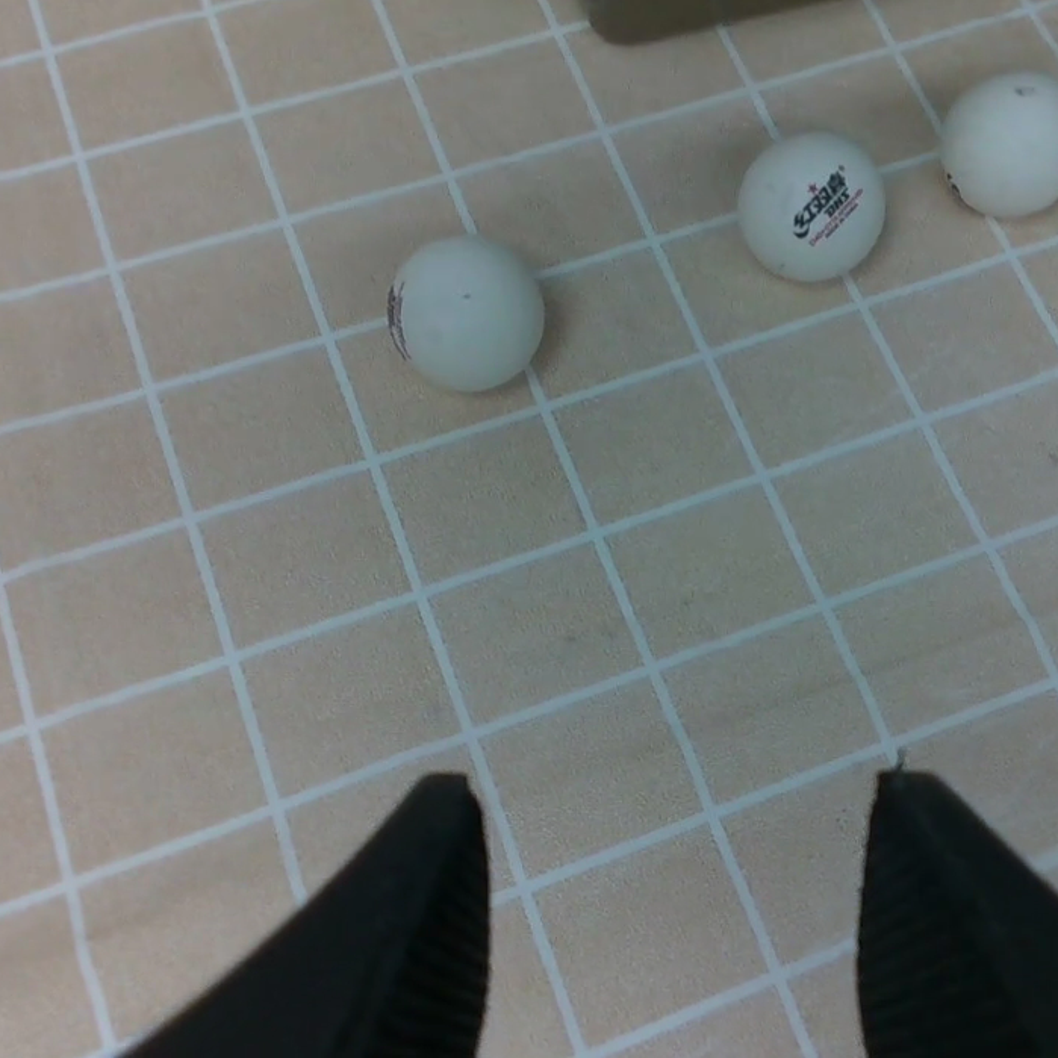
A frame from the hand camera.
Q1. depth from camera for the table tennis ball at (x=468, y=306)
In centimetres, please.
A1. 33.7 cm

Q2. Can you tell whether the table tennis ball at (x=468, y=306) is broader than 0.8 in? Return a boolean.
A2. true

